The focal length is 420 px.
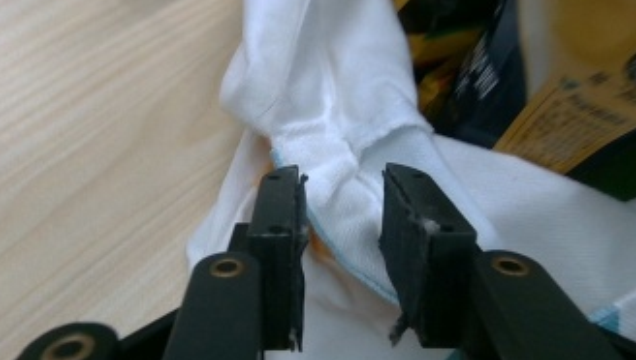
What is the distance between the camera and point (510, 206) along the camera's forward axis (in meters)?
0.102

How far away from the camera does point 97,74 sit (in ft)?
0.640

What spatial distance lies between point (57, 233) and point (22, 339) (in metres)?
0.039

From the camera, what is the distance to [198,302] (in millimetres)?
62

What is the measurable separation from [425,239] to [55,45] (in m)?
0.207

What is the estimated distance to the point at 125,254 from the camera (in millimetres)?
160

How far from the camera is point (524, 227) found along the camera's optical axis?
0.329 feet

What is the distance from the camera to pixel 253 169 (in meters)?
0.154

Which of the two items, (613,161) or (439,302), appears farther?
(613,161)

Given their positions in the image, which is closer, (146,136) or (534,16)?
(534,16)

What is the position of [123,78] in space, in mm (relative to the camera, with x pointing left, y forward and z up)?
(93, 196, 48)

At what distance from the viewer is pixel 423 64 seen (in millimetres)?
157

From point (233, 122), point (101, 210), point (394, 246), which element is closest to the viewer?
point (394, 246)

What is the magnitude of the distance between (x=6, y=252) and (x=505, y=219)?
169 mm

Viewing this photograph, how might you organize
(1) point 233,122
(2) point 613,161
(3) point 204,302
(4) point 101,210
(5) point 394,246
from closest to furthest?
1. (3) point 204,302
2. (5) point 394,246
3. (2) point 613,161
4. (4) point 101,210
5. (1) point 233,122

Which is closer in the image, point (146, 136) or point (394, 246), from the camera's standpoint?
point (394, 246)

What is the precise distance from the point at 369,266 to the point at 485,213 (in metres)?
0.031

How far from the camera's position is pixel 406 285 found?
84 mm

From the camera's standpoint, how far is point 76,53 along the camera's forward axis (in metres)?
0.199

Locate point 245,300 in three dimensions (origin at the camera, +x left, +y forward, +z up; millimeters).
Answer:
(11, 62, -18)

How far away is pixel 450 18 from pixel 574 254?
0.281 feet

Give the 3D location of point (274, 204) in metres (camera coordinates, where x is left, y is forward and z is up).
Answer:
(0.009, 0.084, -0.005)

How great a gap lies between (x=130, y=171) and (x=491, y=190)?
0.141m
